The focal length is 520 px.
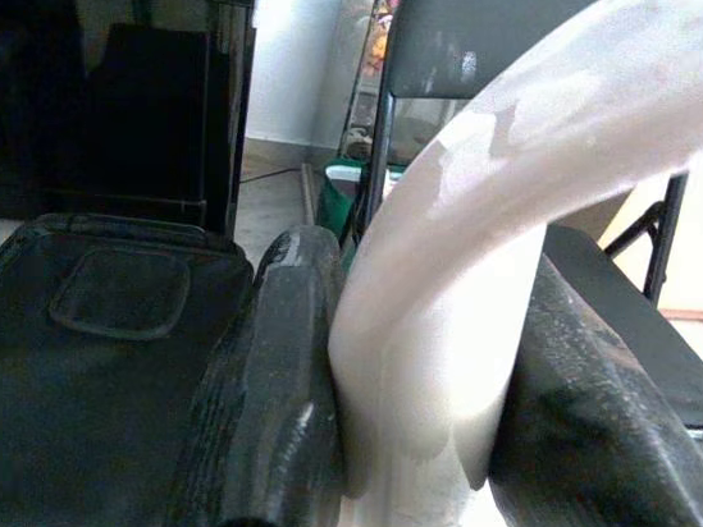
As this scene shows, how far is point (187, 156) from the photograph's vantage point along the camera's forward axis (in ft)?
2.968

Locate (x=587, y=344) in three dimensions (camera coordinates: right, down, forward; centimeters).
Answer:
(2.8, 1.0, 6.2)

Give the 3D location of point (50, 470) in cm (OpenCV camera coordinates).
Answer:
(-30.0, 20.6, 50.8)

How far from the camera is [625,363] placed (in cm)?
6.2

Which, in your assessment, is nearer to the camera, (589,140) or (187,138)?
(589,140)

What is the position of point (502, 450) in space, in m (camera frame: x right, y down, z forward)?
(0.019, 0.023, 0.066)

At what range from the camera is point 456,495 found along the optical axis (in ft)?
0.222

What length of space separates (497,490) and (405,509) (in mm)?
12

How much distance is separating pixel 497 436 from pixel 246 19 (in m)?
0.713

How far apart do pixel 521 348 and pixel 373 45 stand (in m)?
1.006

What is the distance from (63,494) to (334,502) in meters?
0.551

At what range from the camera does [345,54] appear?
3.637 ft

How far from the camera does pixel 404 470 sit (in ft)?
0.212

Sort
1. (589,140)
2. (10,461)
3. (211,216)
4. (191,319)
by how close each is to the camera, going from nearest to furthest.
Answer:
(589,140)
(10,461)
(191,319)
(211,216)

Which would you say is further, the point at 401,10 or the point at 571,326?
the point at 401,10

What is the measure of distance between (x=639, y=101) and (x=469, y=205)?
0.82 inches

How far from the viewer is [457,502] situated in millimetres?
69

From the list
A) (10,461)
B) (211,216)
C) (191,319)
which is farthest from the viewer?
(211,216)

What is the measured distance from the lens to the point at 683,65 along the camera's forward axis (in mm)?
55

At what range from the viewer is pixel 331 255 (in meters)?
0.086

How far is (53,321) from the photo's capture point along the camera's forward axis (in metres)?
0.652

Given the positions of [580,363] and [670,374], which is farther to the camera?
[670,374]

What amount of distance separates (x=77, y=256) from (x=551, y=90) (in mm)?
818
